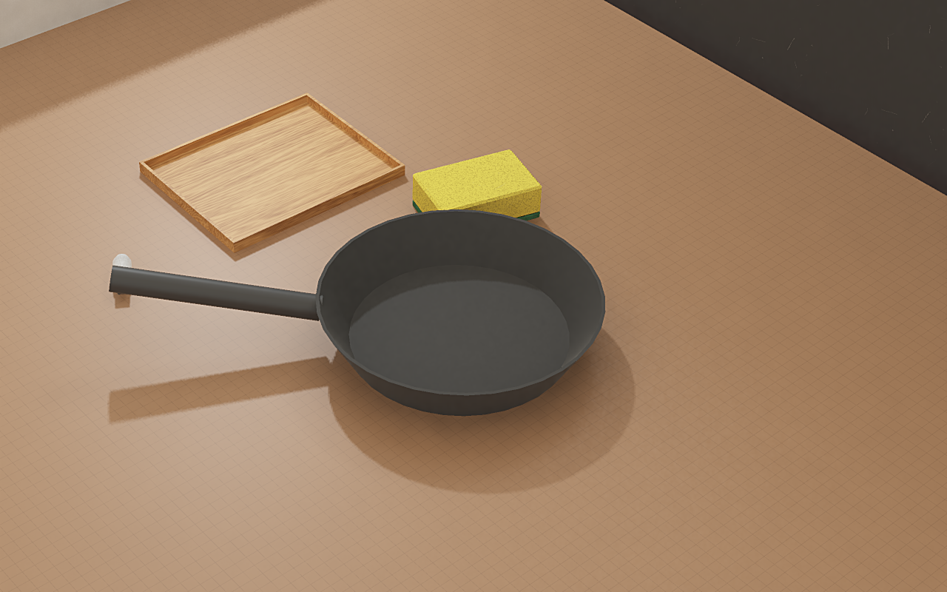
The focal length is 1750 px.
The z-distance from the camera to point column 217, row 394 is 4.7 feet.
Going straight from the sponge seen at column 480, row 187 to point column 217, row 394 covers 1.1 feet.
The estimated distance from the tray seen at column 271, row 171 to the pan seen at column 433, row 308 is 0.8 feet.
The depth of the sponge seen at column 480, row 187 is 5.2 feet.
